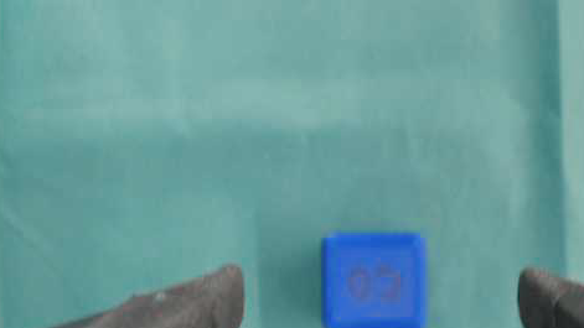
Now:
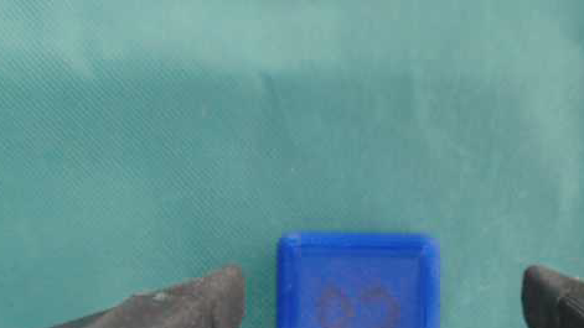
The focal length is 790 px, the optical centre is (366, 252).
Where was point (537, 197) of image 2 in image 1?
[494, 208]
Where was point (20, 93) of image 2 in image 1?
[143, 146]
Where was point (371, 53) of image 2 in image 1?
[379, 114]
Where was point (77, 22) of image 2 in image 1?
[180, 98]
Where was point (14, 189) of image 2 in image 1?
[140, 212]
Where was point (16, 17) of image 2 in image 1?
[139, 95]
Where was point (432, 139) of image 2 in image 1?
[421, 170]
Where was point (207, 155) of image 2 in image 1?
[270, 185]
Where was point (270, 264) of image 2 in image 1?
[314, 258]
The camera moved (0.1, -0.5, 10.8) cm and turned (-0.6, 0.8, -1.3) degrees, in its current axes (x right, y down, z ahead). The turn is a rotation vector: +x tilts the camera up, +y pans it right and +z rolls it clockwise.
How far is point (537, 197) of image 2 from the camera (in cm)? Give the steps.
Match in image 1: (494, 208)
Lens distortion: small
With the camera's turn undone = (494, 208) rotated by (0.6, -0.8, 1.3) degrees = (484, 203)
Shift in x = 484 − 537 = -53 px
Pixels from centre = 484 − 366 = 118 px
Depth = (focal length × move right − pixels from centre × move ahead) ÷ shift = (790 × 0.1 − 118 × 10.8) ÷ (-53) = (79 − 1274.4) ÷ (-53) = -1195.4 ÷ (-53) = 22.6 cm
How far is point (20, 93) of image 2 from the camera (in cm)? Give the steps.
Match in image 1: (143, 146)
Lens distortion: small
With the camera's turn undone = (143, 146) rotated by (0.6, -0.8, 1.3) degrees = (133, 132)
Shift in x = 133 − 20 = 113 px
Pixels from centre = 133 − 366 = -233 px
Depth = (focal length × move right − pixels from centre × move ahead) ÷ shift = (790 × 0.1 − (-233) × 10.8) ÷ 113 = (79 − (-2516.4)) ÷ 113 = 2595.4 ÷ 113 = 23.0 cm
